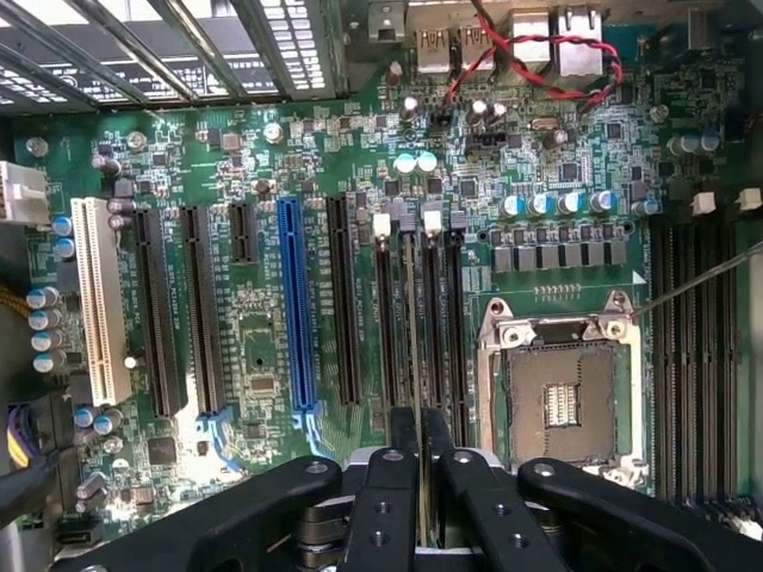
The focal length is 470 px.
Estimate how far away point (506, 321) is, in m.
0.209
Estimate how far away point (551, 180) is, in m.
0.209
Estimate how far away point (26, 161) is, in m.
0.199
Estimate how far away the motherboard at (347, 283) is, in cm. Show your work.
Real size ~ 26.7 cm
Edge pixels: (57, 307), (651, 259)
Size in pixels = sqrt((651 - 57)**2 + (307 - 259)**2) = 596 px
Depth = focal length * real size / size in pixels = 470 * 26.7 / 596 = 21.1 cm
